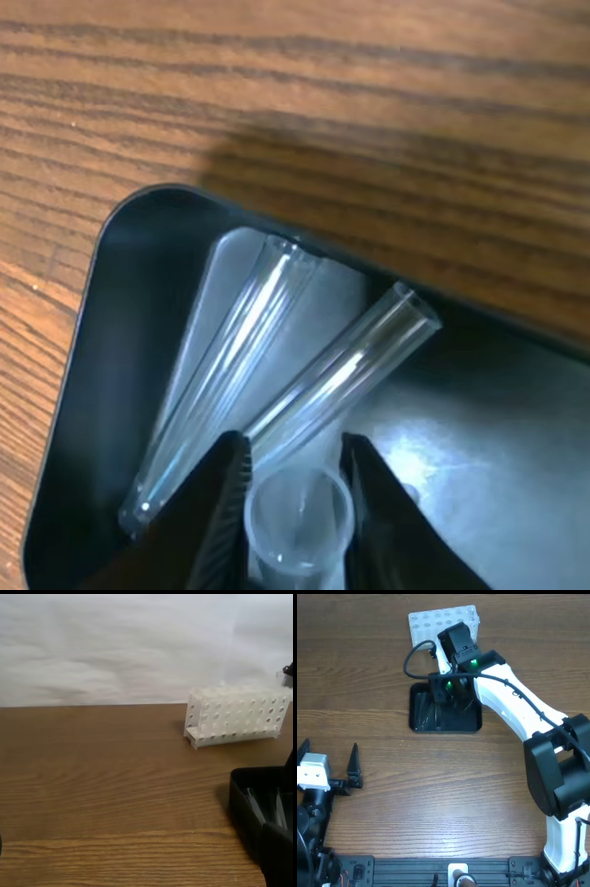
Robot, how far are your fingertips from the tray located at x=252, y=816?

24.5 centimetres

